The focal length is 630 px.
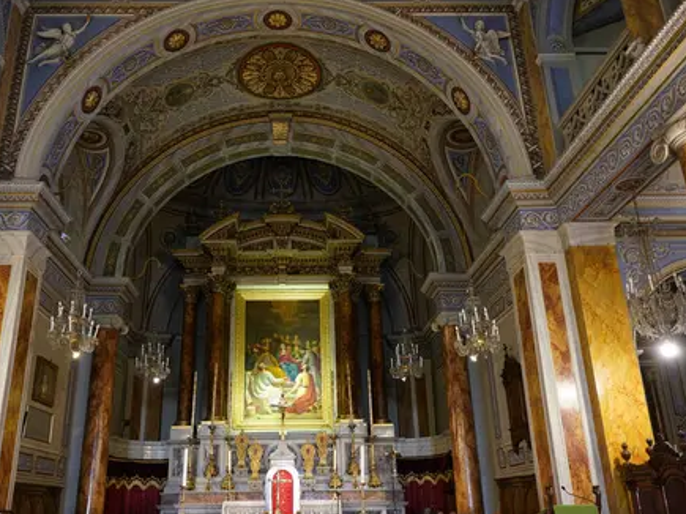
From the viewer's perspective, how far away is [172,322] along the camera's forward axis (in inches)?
579

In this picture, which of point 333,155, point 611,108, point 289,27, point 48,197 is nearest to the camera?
point 611,108

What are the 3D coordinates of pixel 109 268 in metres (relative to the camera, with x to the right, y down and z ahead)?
(-4.17, 0.21, 10.98)

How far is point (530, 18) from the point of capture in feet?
28.5

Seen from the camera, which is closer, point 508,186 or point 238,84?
point 508,186

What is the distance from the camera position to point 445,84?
9169 millimetres

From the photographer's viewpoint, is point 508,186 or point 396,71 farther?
point 396,71

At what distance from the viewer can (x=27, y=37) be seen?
8.40 meters

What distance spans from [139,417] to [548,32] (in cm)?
1056

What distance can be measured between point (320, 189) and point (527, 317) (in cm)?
893

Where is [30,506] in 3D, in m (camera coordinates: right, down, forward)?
(-4.28, 3.43, 8.24)

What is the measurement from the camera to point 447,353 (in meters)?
11.1

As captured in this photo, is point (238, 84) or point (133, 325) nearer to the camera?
point (238, 84)

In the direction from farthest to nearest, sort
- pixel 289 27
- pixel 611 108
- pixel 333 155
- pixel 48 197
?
pixel 333 155 → pixel 289 27 → pixel 48 197 → pixel 611 108

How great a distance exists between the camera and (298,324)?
13.4 m

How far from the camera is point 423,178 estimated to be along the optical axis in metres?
11.6

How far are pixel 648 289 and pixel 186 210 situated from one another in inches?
424

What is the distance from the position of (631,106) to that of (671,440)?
8.17 metres

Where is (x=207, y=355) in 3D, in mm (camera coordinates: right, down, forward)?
(-2831, 2055, 12866)

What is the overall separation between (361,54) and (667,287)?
5843 mm

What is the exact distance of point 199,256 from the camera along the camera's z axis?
1363cm

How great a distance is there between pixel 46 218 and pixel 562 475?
22.5ft

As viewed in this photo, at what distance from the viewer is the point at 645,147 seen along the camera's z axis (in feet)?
19.6
